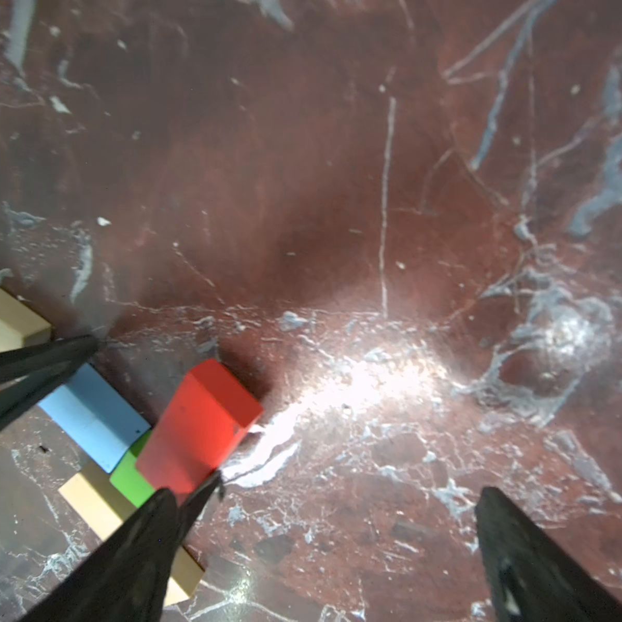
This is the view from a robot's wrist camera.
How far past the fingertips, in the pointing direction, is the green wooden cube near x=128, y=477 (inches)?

Looks like 2 in.

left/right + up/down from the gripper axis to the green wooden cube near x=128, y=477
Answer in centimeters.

Shift 10 cm to the left and 6 cm down.

